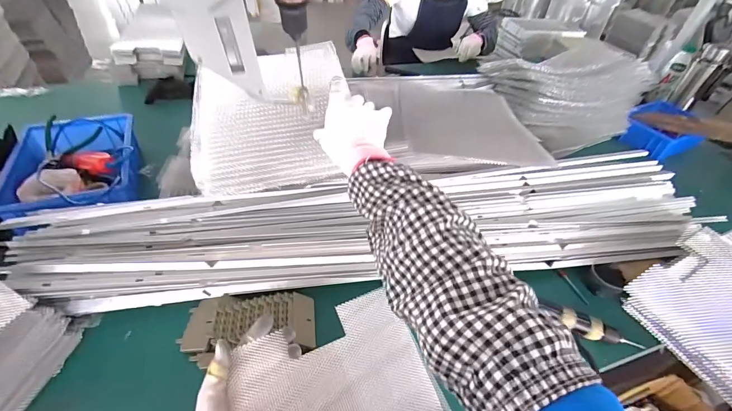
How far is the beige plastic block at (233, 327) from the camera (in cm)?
53.4
